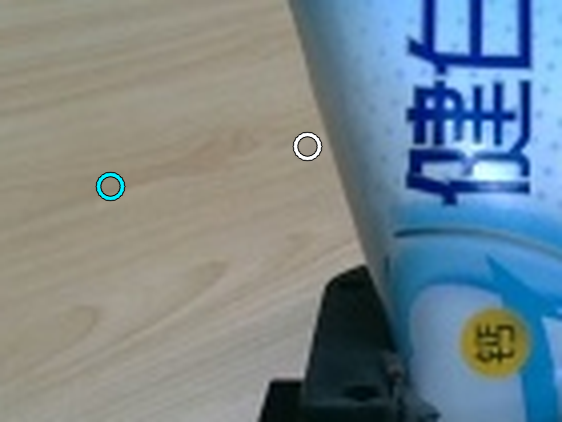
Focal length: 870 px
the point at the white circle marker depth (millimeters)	387
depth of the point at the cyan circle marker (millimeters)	361
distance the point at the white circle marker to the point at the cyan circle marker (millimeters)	85
